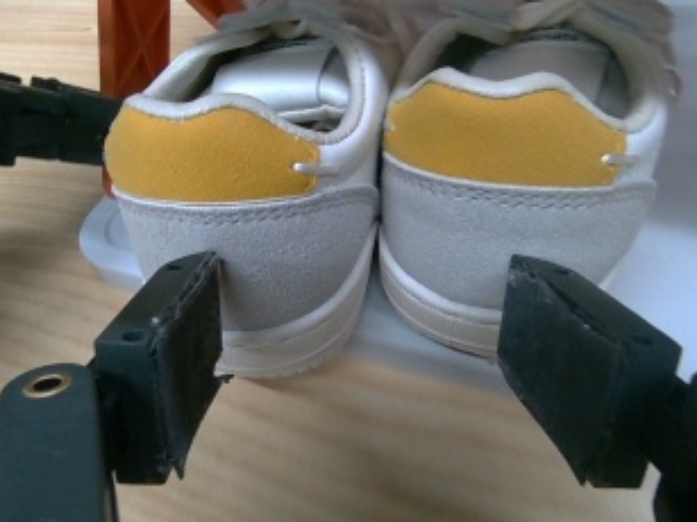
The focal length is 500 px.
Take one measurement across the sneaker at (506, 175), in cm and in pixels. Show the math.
True size ≈ 4.9 cm
Edges: (384, 171), (652, 181)
Size in pixels = √((652 − 384)² + (181 − 171)²) = 268 px
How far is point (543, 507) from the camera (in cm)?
11.6
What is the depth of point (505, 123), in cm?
8.4
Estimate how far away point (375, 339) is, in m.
0.142
